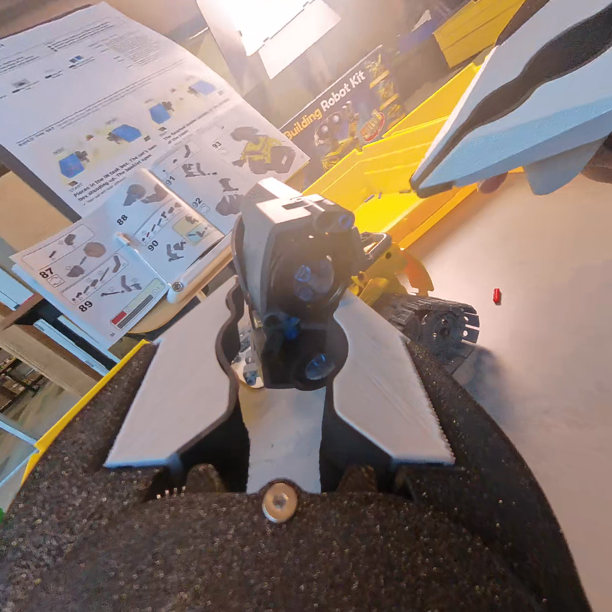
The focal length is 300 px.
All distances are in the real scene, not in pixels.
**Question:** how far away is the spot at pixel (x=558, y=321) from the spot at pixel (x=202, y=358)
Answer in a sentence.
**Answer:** I'd say 27 centimetres.

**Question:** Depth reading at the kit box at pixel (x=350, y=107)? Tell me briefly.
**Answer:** Around 65 centimetres.

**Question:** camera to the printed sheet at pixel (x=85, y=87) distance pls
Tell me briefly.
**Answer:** Around 38 centimetres.

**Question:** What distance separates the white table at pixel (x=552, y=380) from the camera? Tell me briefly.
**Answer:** Depth: 21 centimetres.

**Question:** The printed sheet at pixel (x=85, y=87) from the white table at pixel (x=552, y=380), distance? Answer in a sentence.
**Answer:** I'd say 59 centimetres.

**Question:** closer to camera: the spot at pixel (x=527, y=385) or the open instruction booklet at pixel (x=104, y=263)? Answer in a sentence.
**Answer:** The spot at pixel (x=527, y=385) sits closer.

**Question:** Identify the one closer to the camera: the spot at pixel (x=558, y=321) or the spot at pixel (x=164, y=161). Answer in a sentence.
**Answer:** That would be the spot at pixel (x=558, y=321).

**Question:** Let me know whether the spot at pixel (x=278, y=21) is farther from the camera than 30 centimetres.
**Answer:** Yes.

